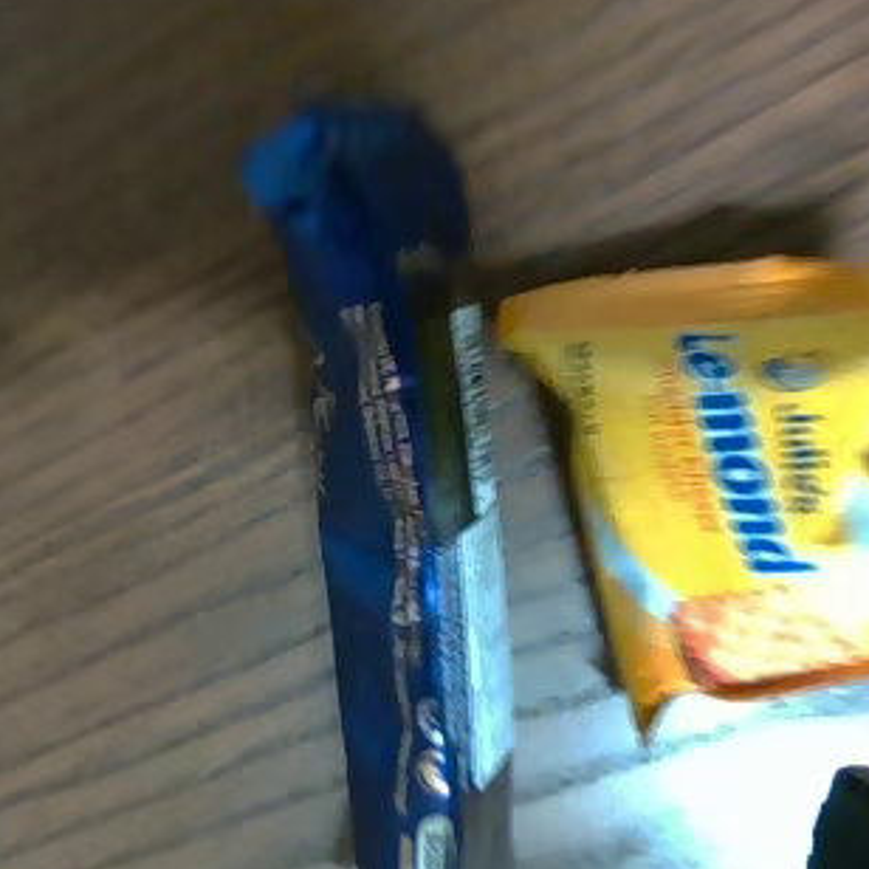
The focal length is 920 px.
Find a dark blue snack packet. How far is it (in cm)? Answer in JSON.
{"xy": [356, 181], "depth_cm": 12.4}
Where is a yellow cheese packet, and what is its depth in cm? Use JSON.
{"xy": [788, 574], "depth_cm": 13.1}
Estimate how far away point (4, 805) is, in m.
0.182
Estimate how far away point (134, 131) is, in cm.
14.8
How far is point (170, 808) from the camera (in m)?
0.180
